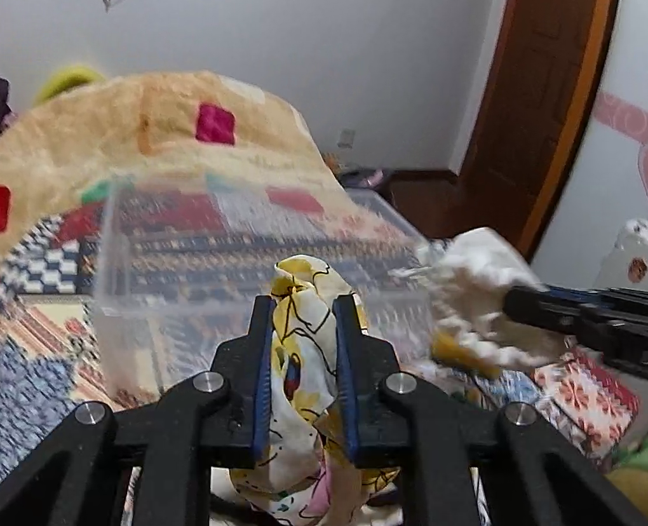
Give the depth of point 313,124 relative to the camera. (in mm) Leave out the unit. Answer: 1789
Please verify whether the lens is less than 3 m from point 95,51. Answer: yep
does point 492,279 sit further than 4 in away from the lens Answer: yep
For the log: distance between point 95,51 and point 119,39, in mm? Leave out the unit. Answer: 106
